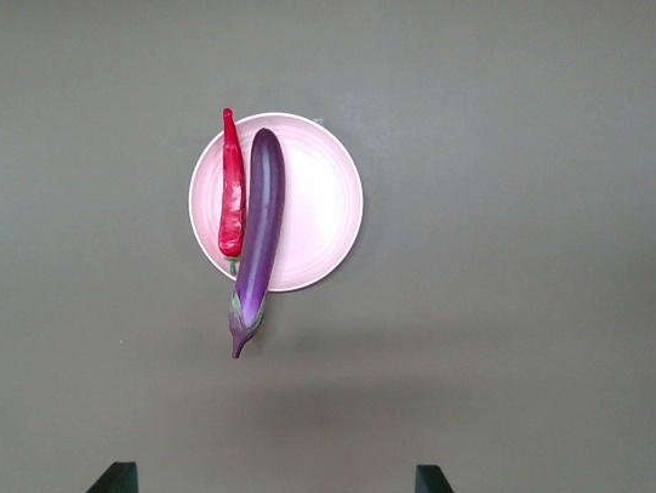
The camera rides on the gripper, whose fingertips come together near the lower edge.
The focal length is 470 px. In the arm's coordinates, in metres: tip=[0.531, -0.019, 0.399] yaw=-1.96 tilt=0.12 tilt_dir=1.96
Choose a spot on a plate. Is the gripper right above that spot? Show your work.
Plate: pixel (318, 196)
Where the gripper would land: (329, 290)
Gap right in the image ≈ -0.012 m
Gap up in the image ≈ 0.110 m
Image right, in the arm's axes = (cos(yaw), sin(yaw)) = (cos(-1.96), sin(-1.96)) = (-0.379, -0.925)
Image up, in the arm's axes = (-sin(yaw), cos(yaw)) = (0.925, -0.379)
Move = gap right * image right + gap up * image up = -0.012 * (-0.379, -0.925) + 0.110 * (0.925, -0.379) = (0.106, -0.031) m
Goal = tip + move = (0.531, -0.019) + (0.106, -0.031) = (0.637, -0.050) m
Length of the move = sqrt(0.106^2 + (-0.031)^2) = 0.110 m
Lined up (within 0.02 m)? 0.110 >= 0.02, so no
